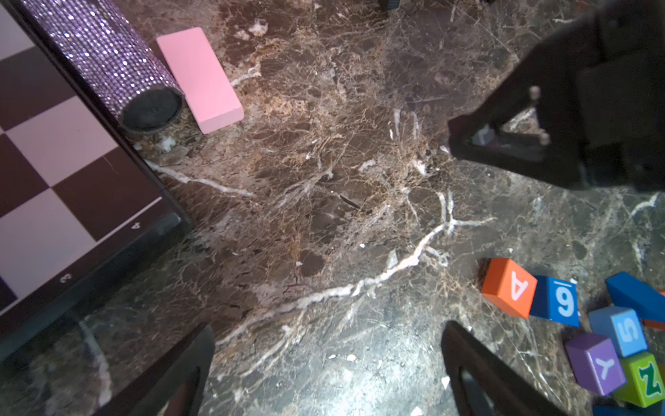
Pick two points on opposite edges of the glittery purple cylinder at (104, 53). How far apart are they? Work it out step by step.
Physical size ≈ 3.5 cm
Endpoints: (80, 73), (135, 29)
Size in pixels = √((135 - 80)² + (73 - 29)²) = 70 px
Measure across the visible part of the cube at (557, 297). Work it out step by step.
Physical size ≈ 3.0 cm
Endpoints: (552, 320), (561, 280)
Size in pixels = √((561 - 552)² + (320 - 280)²) = 41 px
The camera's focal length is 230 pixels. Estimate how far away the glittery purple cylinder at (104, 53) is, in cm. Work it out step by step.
Distance from the camera = focal length · physical size / size in pixels = 230 · 3.5 / 70 = 11.5 cm
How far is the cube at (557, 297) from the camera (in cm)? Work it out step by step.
Distance from the camera = focal length · physical size / size in pixels = 230 · 3.0 / 41 = 16.8 cm
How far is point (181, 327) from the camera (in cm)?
13.0
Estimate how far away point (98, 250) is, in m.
0.105
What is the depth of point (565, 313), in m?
0.174
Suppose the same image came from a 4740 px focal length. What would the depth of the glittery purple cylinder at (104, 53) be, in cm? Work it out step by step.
Distance from the camera = focal length · physical size / size in pixels = 4740 · 3.5 / 70 = 237.0 cm
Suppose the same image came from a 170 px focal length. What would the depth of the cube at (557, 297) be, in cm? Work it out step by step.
Distance from the camera = focal length · physical size / size in pixels = 170 · 3.0 / 41 = 12.4 cm
